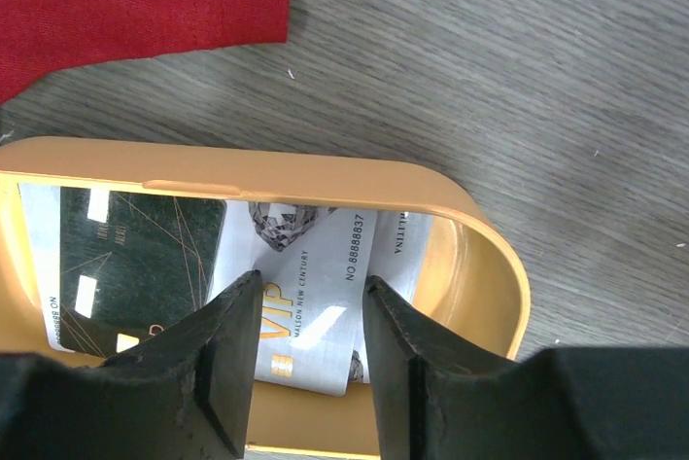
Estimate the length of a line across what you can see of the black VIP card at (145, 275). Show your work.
True size: about 5.6 cm
Endpoints: (61, 270), (209, 280)
Size in pixels = sqrt((209 - 61)^2 + (280 - 270)^2) = 148 px
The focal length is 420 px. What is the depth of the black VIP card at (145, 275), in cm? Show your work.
Distance = focal length * true size / size in pixels = 420 * 5.6 / 148 = 15.9 cm
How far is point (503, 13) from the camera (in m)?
0.122
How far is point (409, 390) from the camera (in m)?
0.073
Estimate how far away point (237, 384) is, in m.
0.105
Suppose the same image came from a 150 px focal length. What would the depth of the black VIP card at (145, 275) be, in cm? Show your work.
Distance = focal length * true size / size in pixels = 150 * 5.6 / 148 = 5.7 cm
